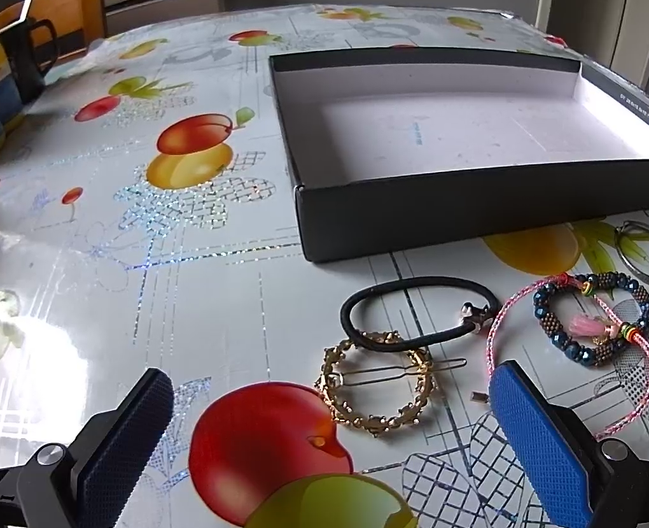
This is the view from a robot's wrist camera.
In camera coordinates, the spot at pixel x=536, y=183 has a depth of 15 centimeters.
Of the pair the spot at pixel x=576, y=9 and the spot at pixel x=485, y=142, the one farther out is the spot at pixel x=576, y=9.
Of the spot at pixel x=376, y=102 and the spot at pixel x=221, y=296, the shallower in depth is the spot at pixel x=221, y=296.
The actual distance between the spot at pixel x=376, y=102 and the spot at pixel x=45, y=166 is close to 27 centimeters.
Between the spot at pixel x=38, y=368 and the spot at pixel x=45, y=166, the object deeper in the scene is the spot at pixel x=45, y=166.
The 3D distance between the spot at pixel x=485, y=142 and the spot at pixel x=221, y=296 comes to 19 centimeters.
